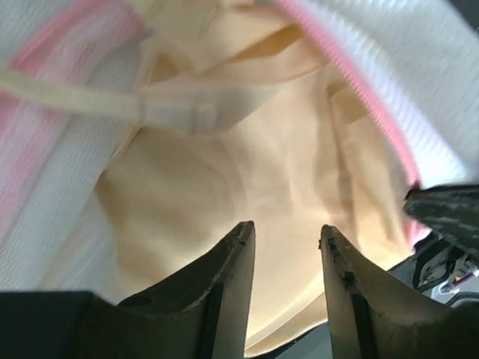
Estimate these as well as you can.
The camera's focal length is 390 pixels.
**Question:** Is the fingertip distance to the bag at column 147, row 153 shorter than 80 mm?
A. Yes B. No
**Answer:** A

